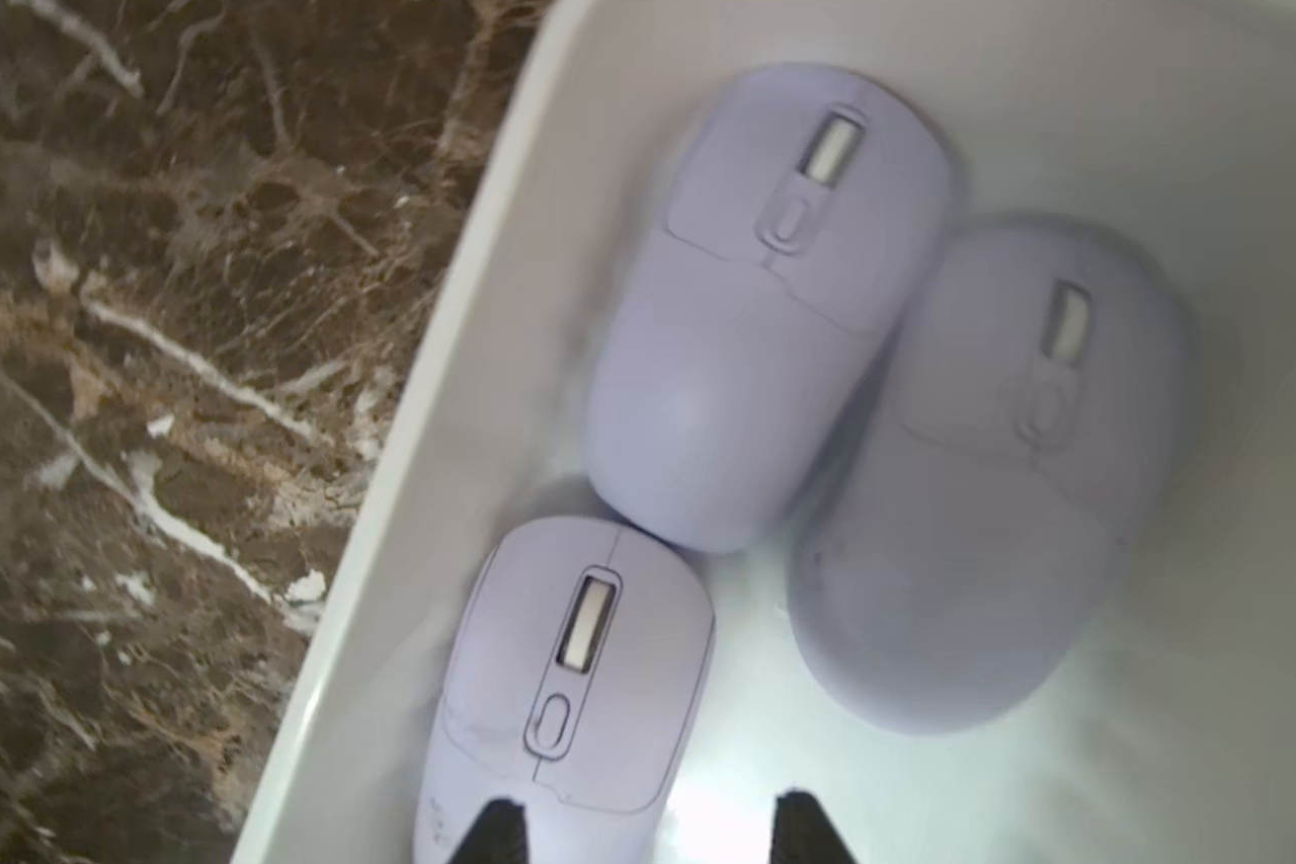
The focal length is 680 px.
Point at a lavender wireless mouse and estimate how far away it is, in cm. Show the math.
Pixel: (785, 255)
Edges: (645, 238), (865, 369)
Size in the image = sqrt((865 - 645)**2 + (369 - 238)**2) = 256 px
True size ~ 5.3 cm
Distance from the camera = focal length * true size / size in the image = 680 * 5.3 / 256 = 14.1 cm
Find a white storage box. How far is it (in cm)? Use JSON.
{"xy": [1122, 855], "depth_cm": 14.4}
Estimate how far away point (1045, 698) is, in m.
0.168
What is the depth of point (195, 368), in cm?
19.7
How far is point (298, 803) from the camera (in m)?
0.129
